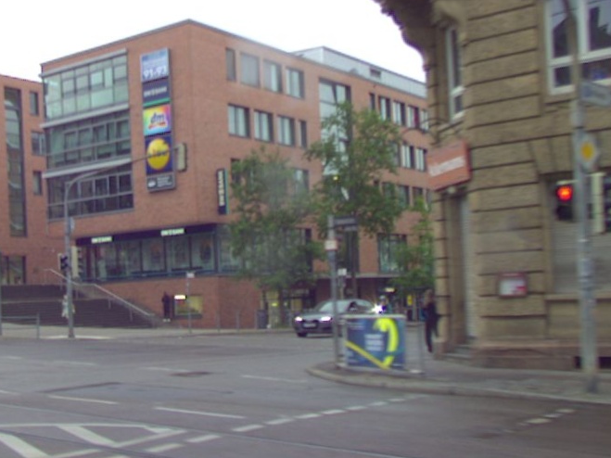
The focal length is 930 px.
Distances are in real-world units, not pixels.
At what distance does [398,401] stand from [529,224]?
4960mm

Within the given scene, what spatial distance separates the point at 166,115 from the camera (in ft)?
174

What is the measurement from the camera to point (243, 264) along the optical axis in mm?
56326

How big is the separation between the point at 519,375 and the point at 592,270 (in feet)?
8.62

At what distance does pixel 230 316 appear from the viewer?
178 ft

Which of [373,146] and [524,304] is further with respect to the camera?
[373,146]

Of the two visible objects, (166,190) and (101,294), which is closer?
(166,190)

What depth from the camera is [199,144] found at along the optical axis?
175ft

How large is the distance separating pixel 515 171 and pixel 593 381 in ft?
14.5

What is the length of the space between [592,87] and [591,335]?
3.60 meters

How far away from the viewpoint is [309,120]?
6452 cm

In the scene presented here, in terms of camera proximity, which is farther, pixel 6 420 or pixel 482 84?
pixel 482 84

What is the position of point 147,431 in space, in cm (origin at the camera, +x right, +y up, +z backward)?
(-181, -228, -1053)

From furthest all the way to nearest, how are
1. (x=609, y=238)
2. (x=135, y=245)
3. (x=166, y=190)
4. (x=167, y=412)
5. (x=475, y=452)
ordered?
1. (x=135, y=245)
2. (x=166, y=190)
3. (x=609, y=238)
4. (x=167, y=412)
5. (x=475, y=452)

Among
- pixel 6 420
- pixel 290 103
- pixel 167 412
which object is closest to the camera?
pixel 6 420

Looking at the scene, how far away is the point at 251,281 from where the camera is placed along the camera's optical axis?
49804 mm

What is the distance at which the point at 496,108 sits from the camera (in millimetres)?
17968

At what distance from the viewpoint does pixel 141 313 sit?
55.1 metres

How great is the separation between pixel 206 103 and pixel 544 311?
127ft

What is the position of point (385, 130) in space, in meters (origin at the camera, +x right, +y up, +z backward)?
(4.36, 5.58, -57.24)

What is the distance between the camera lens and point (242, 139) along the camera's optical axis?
186 feet

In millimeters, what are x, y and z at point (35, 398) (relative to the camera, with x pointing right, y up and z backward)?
(-4401, -2691, -14588)

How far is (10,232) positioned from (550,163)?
61.6 m
